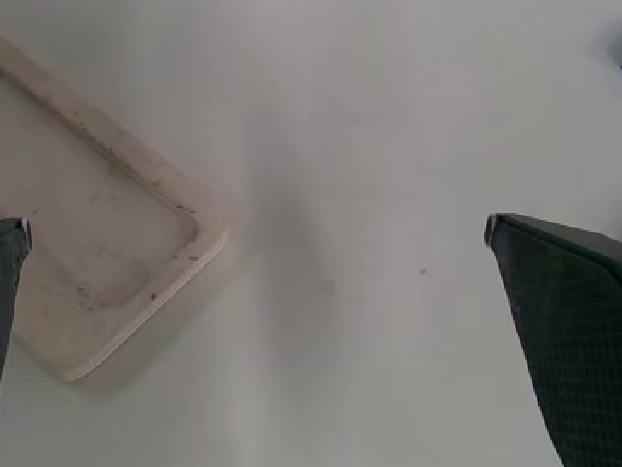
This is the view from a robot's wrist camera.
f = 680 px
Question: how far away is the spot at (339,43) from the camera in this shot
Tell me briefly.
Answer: The range from the camera to the spot at (339,43) is 24.1 cm.

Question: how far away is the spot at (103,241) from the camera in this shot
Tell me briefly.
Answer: The range from the camera to the spot at (103,241) is 17.8 cm.

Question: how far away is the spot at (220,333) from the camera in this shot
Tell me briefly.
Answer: The range from the camera to the spot at (220,333) is 16.8 cm.

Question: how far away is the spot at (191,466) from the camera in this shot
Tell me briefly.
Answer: The range from the camera to the spot at (191,466) is 14.9 cm.

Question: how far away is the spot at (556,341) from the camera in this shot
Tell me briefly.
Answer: The range from the camera to the spot at (556,341) is 8.8 cm.

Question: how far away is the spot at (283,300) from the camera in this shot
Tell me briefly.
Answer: The range from the camera to the spot at (283,300) is 17.6 cm.

